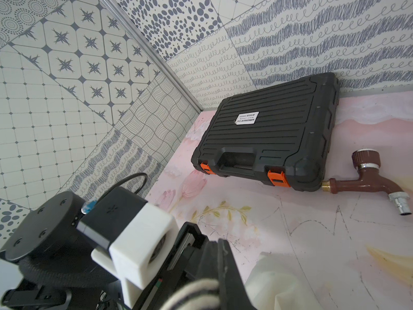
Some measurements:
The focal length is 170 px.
camera-nearest of the black ribbed case at (264,134) and the brown tap at (363,182): The brown tap.
farther from viewpoint the spot at pixel (216,133) vs the spot at pixel (371,161): The spot at pixel (216,133).
the spot at pixel (216,208) range from camera: 49 centimetres.
